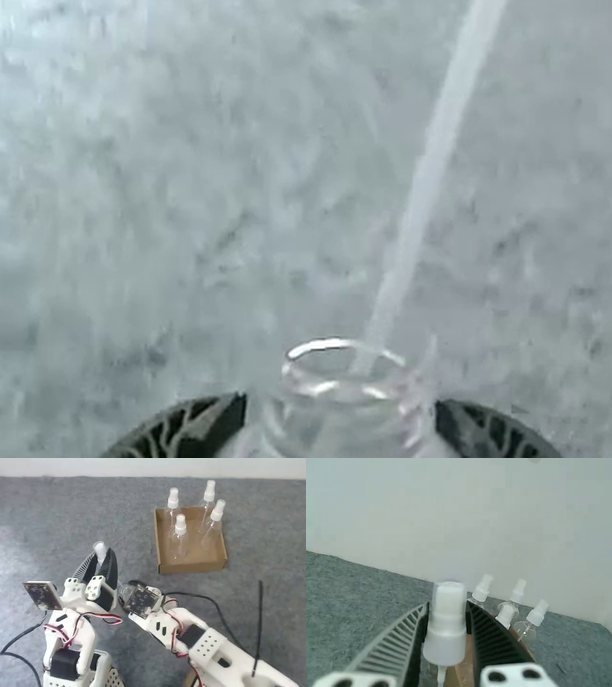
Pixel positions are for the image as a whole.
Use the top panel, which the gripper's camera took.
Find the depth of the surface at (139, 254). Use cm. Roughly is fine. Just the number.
25
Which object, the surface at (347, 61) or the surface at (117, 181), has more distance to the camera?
surface at (347, 61)
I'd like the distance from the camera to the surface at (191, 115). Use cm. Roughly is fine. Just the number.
29
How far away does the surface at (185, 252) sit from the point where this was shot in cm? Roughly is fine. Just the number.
25
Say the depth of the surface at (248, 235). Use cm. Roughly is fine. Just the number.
26
